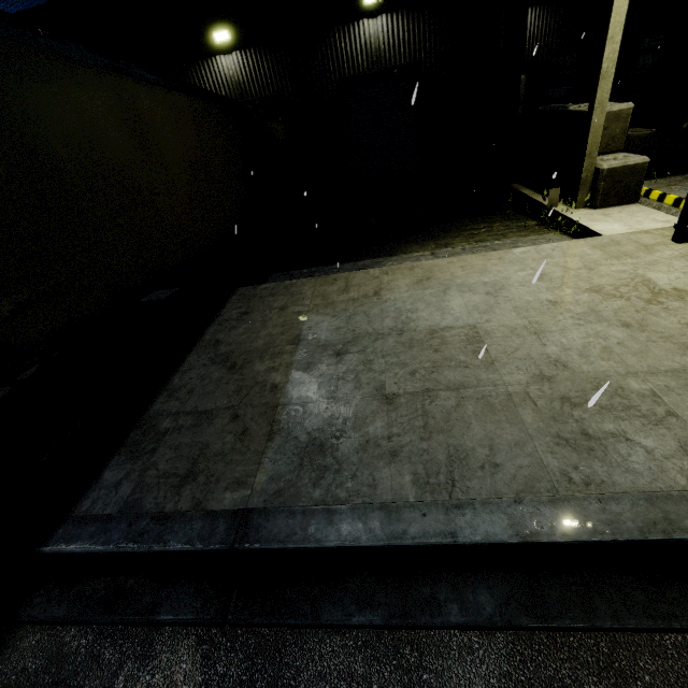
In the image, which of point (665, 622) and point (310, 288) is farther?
point (310, 288)

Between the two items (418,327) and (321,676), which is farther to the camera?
(418,327)

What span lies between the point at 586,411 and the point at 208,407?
4012 millimetres

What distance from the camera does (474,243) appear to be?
8875 mm

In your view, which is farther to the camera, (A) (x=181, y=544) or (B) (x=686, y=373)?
(B) (x=686, y=373)

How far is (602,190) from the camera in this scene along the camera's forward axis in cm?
790

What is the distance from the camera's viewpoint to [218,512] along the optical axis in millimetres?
2941

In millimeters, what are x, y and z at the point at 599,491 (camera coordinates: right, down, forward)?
(1898, 1099, 2557)

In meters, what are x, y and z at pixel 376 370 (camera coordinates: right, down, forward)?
(0.40, 0.32, 4.20)

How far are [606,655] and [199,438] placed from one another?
3674 mm

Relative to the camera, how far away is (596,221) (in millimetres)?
7523

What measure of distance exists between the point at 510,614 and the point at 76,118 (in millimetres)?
6099

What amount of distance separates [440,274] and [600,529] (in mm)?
4548

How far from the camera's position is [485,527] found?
2.47 metres

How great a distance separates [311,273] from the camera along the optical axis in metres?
9.02

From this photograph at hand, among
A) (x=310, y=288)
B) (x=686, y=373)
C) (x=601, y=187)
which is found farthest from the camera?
(x=601, y=187)

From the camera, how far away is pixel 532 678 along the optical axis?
6.59 ft

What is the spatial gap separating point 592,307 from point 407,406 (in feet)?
9.68

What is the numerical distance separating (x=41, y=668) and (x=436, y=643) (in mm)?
2819

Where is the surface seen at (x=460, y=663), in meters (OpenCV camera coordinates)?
(0.72, 1.96, 2.11)

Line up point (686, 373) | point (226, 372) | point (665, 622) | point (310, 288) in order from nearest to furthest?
1. point (665, 622)
2. point (686, 373)
3. point (226, 372)
4. point (310, 288)

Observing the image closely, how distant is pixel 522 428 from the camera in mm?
3137

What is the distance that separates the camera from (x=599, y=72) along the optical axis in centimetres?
700
